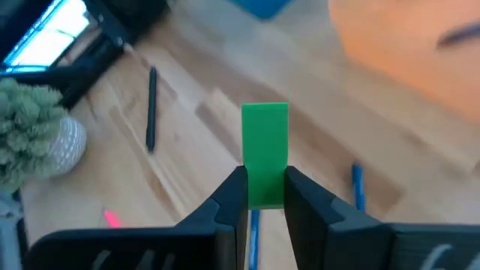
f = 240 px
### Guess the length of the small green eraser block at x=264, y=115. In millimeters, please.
~43 mm.

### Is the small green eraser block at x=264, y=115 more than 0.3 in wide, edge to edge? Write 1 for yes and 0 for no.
1

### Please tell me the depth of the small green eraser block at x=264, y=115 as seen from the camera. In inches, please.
~3.8 in.

